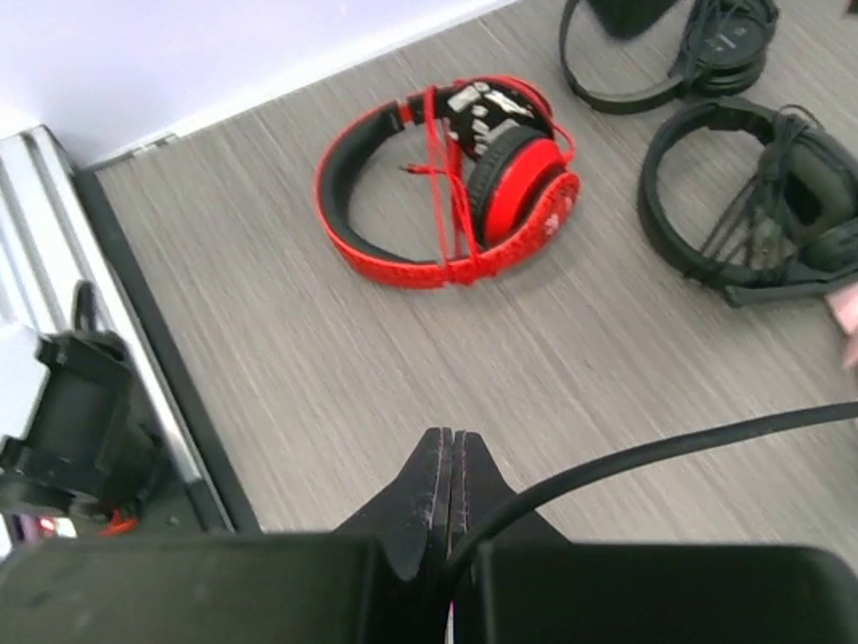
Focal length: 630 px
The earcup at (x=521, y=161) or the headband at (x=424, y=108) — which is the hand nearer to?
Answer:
earcup
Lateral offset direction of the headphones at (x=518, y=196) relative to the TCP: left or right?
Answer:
right
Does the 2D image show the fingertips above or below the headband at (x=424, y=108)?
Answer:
below
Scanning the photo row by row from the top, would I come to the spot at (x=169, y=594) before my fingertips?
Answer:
no
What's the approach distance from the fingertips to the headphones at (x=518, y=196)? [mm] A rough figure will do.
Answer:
273
